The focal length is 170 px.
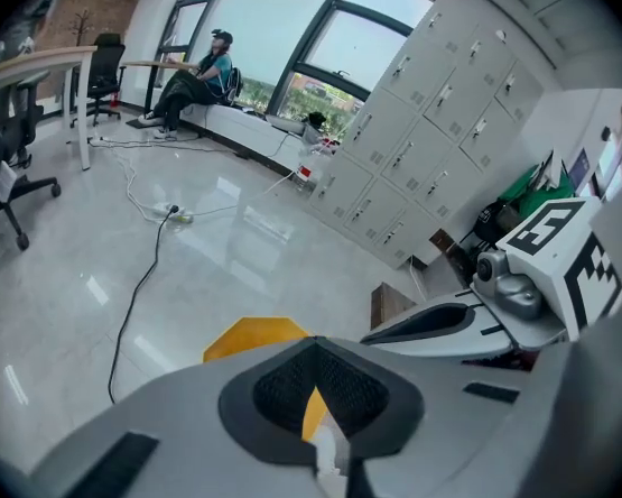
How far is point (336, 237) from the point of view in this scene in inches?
48.58

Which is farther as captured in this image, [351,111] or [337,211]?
[351,111]

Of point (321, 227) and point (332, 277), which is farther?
point (321, 227)

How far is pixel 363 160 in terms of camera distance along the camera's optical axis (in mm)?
988

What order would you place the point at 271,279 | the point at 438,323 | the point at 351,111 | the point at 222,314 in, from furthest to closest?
the point at 351,111
the point at 271,279
the point at 222,314
the point at 438,323

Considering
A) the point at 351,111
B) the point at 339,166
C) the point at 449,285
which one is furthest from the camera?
the point at 351,111

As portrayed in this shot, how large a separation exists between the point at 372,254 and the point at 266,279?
0.923 m

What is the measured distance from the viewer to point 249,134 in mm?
1471

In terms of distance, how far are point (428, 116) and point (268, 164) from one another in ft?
4.605

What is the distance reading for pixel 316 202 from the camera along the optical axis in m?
1.222

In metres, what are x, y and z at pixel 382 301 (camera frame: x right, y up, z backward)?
(0.367, -0.265, -0.802)

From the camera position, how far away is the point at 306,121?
142.8 centimetres

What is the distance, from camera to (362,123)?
875mm

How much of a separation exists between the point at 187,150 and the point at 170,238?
1.116 metres

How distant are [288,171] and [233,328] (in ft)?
5.232

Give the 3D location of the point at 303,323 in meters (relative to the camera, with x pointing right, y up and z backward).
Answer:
(-0.031, -0.293, -0.626)

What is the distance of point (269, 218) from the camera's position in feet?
3.343

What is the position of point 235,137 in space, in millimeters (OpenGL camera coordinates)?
(-778, 1172, -1511)

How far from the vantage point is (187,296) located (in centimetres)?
48.8

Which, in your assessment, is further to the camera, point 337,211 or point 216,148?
point 216,148

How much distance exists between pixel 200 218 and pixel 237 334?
71.3cm

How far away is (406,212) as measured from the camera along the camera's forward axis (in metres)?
1.072

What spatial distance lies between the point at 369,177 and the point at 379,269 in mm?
657
